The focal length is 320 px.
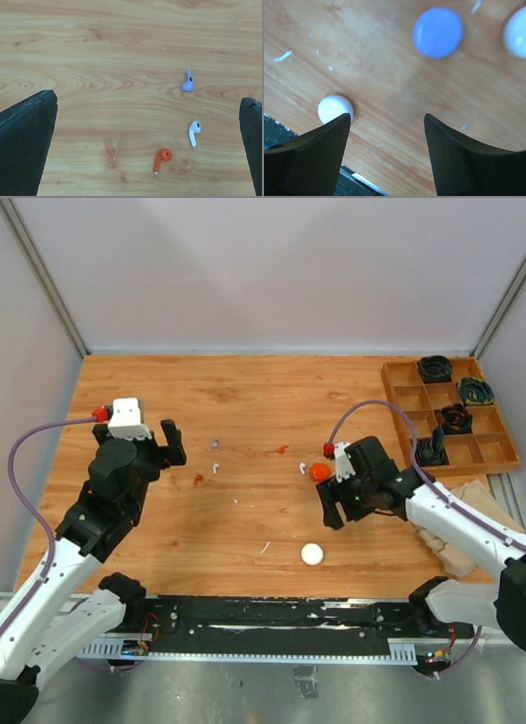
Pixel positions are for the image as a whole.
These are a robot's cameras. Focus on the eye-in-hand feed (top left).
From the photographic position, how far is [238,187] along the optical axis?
39.1cm

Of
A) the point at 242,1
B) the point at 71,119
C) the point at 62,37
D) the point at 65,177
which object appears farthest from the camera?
the point at 242,1

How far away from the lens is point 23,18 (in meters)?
0.478

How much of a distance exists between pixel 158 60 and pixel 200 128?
4.50 inches

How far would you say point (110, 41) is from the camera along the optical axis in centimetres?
46.7

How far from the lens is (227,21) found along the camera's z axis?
490mm

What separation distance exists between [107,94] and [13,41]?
0.524ft

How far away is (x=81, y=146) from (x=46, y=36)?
17.5 cm

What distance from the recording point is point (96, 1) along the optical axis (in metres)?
0.496

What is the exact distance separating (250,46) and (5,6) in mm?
383

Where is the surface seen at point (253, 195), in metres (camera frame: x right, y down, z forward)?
(0.147, 0.117, 0.388)

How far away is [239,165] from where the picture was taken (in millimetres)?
401

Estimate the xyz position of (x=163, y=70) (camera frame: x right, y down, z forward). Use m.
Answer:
(0.046, -0.040, 0.451)

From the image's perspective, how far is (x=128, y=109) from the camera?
42.6cm

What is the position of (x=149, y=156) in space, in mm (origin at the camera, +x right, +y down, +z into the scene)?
(23, 71, 403)

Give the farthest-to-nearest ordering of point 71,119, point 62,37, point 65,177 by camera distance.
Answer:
1. point 62,37
2. point 71,119
3. point 65,177

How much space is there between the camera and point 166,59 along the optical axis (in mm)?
458

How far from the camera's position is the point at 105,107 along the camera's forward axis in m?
0.426

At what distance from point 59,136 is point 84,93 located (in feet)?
0.210

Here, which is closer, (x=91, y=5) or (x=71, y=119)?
(x=71, y=119)

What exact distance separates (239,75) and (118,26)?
0.637 feet

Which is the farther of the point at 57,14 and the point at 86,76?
the point at 57,14

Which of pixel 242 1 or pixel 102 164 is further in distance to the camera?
pixel 242 1
